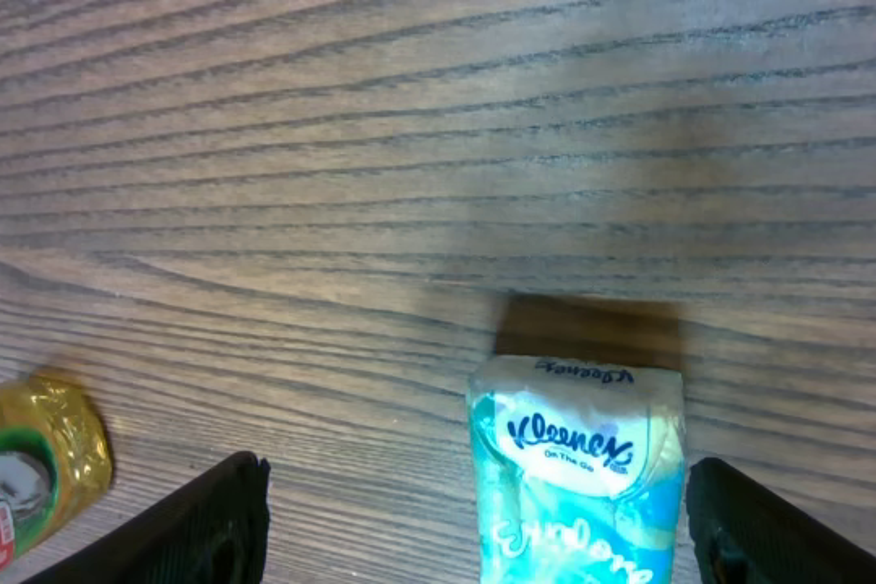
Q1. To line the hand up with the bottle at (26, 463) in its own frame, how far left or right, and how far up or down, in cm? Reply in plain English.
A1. To center the bottle at (26, 463) on the tool axis, the gripper moves 15.9 cm left and 5.7 cm down.

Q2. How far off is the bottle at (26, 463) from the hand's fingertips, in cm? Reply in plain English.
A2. The distance from the fingertips to the bottle at (26, 463) is 18.1 cm.

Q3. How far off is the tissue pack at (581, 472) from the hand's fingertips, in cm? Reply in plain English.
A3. The distance from the fingertips to the tissue pack at (581, 472) is 3.7 cm.

